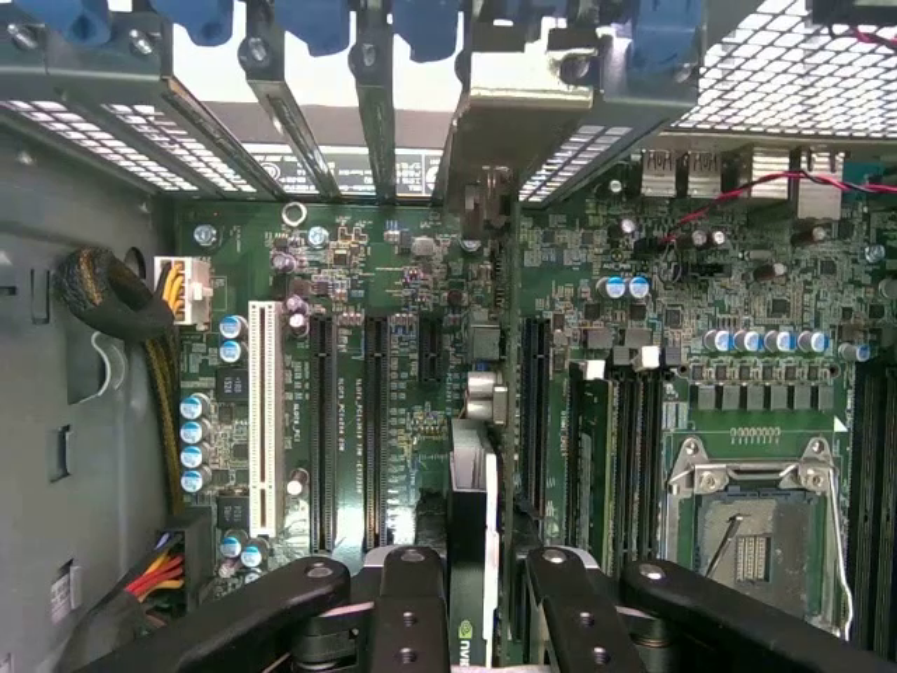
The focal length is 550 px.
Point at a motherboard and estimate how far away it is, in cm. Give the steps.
Position in the image: (652, 370)
Edge pixels: (182, 438), (857, 414)
Apparent size = √((857 - 182)² + (438 - 414)²) = 675 px
Actual size ≈ 27.3 cm
Depth = focal length · actual size / apparent size = 550 · 27.3 / 675 = 22.2 cm
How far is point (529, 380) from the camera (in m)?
0.215
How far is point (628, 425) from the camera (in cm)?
22.0
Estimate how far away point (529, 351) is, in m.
0.214
